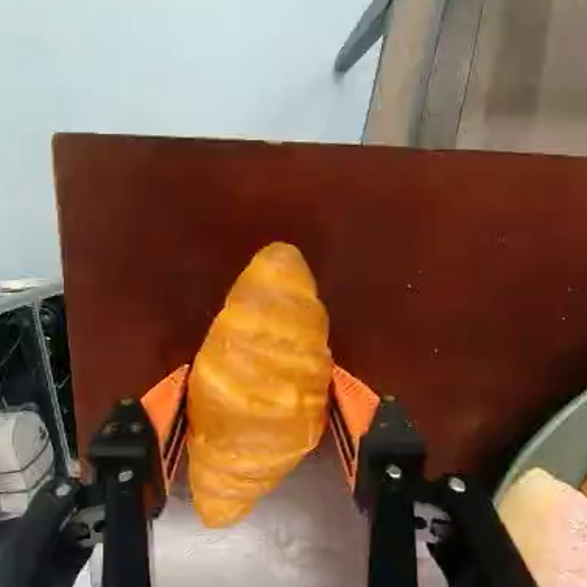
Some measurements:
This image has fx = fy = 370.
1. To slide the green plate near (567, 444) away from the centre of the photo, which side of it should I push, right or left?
left
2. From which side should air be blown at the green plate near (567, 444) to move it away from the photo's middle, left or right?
left
